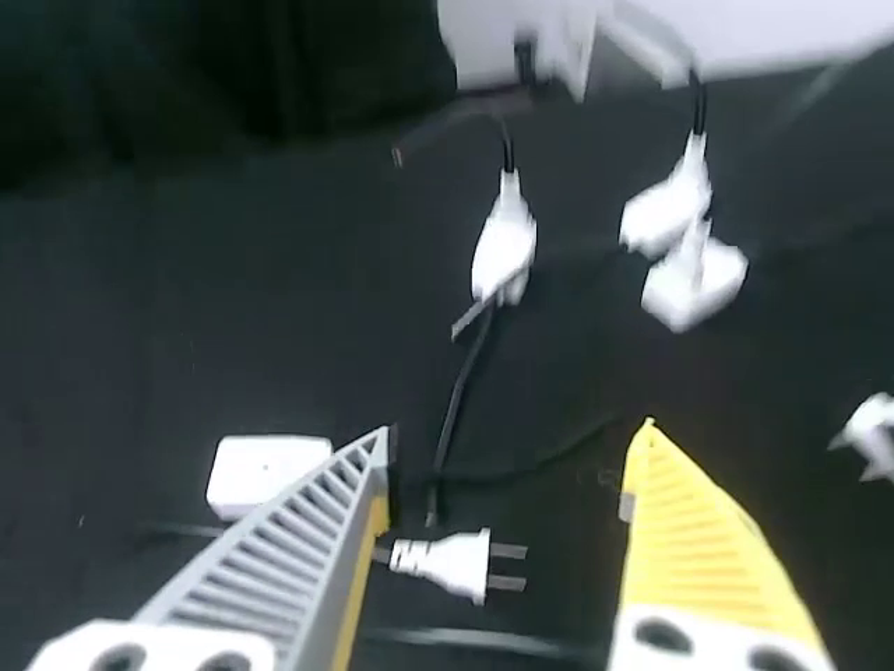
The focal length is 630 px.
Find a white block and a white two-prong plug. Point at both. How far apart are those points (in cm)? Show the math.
White block: pixel (256, 467), depth ≈ 26.5 cm
White two-prong plug: pixel (454, 562), depth ≈ 24.8 cm
Difference in the image plane ≈ 8.8 cm
Depth difference = 26.5 − 24.8 = 1.7 cm
Total distance = √(difference in the image plane² + depth difference²) = √(8.8² + 1.7²) = 9.0 cm
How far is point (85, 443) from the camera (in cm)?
28.8
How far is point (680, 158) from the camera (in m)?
0.39
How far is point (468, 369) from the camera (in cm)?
30.1
